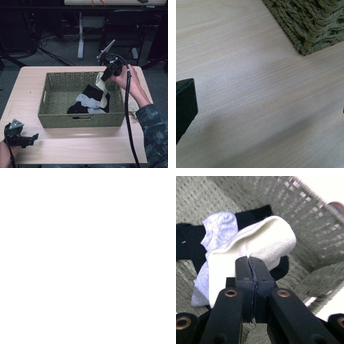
(1) I want to know how far the grey sock at pixel (221, 226) is from the camera.
A) 28.2 centimeters
B) 13.0 centimeters
Solution: A)
(2) What distance separates the cream sock at pixel (254, 247) from the camera?
A) 16.1 centimeters
B) 8.2 centimeters
Solution: A)
(3) The spot at (261, 186) vs the spot at (282, 231): is the first one nearer the camera?
A) Yes
B) No
Solution: B)
(4) From the camera's point of view, is the spot at (185, 189) or the spot at (326, 284) farther away?
A) the spot at (185, 189)
B) the spot at (326, 284)
Solution: A)
(5) which one is more distant the spot at (238, 222) or the spot at (263, 299)
A) the spot at (263, 299)
B) the spot at (238, 222)
Solution: B)
(6) depth of the spot at (197, 300)
A) 15.2 centimeters
B) 26.3 centimeters
Solution: B)
(7) Between the grey sock at pixel (221, 226) and the cream sock at pixel (254, 247), how far is it?
A) 6.7 centimeters
B) 32.4 centimeters
C) 14.7 centimeters
Solution: C)
(8) Please determine how far apart the spot at (263, 299) and the spot at (238, 222) are.
A) 24.1 centimeters
B) 13.0 centimeters
Solution: A)
